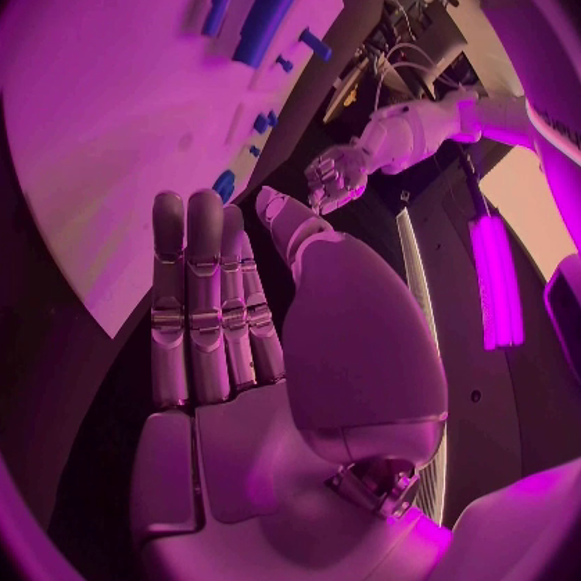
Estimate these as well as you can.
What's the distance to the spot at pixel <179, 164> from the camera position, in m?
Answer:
0.148 m
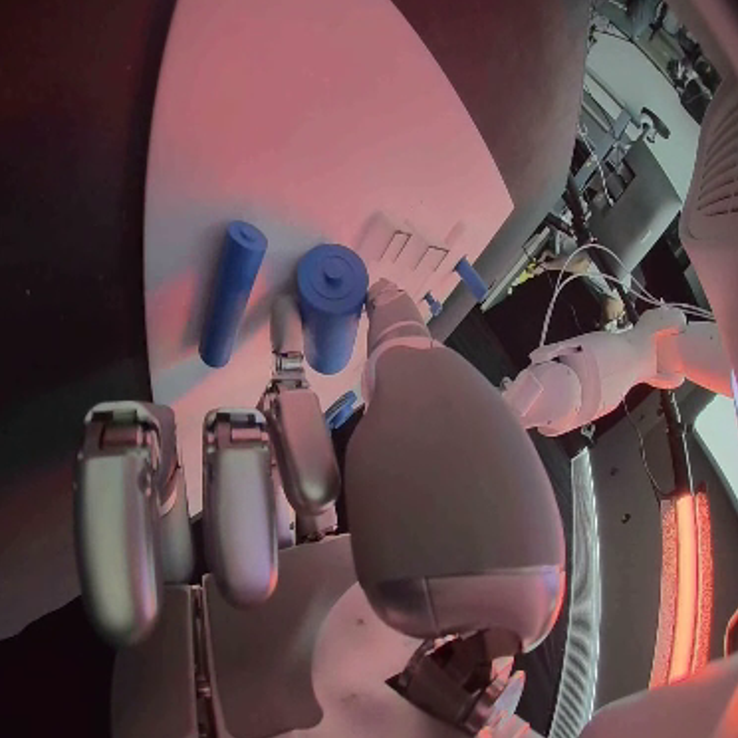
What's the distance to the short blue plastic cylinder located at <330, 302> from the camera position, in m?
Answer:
0.117 m
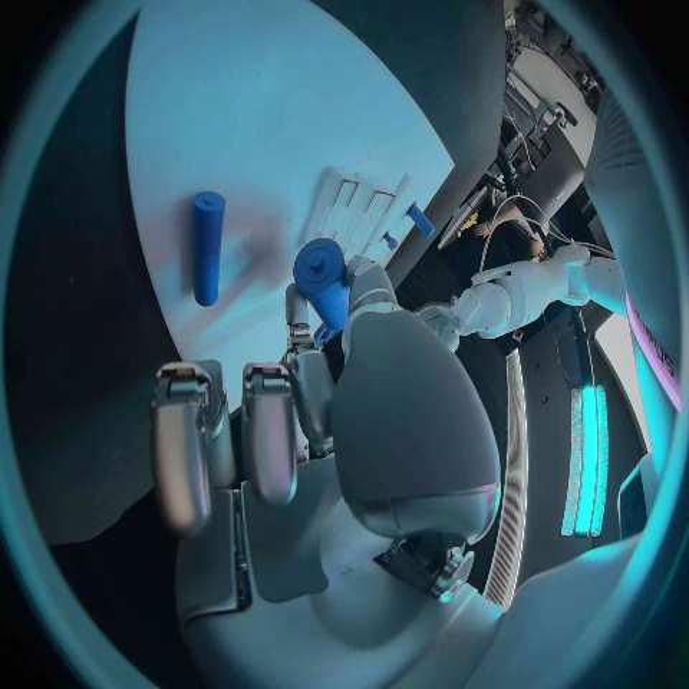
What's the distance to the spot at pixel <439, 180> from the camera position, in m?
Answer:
0.239 m
